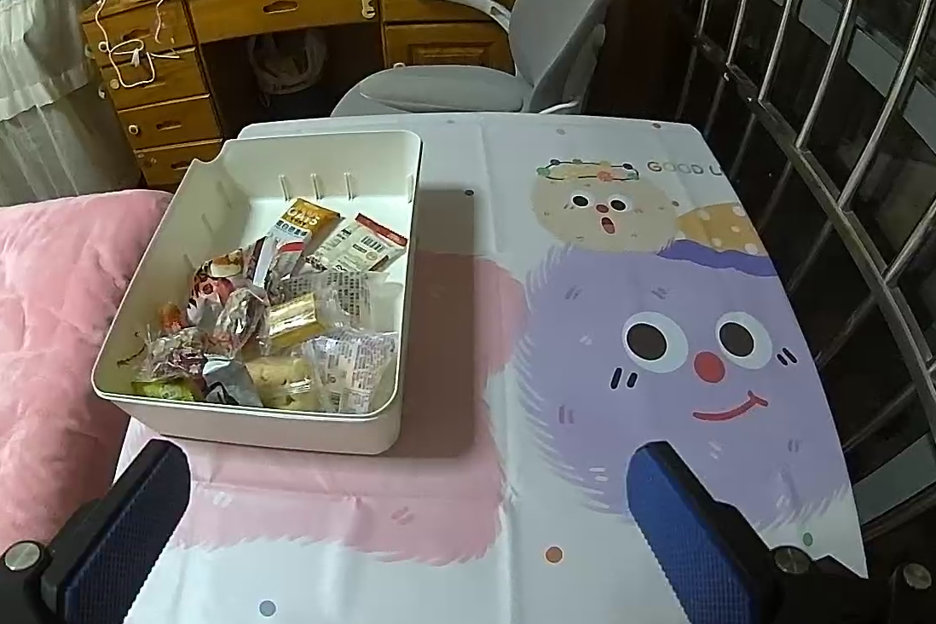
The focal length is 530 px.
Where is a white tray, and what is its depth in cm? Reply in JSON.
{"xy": [228, 202], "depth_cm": 58.6}
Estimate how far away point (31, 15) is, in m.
1.021
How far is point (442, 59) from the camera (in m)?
1.257
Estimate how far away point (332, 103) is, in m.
1.708
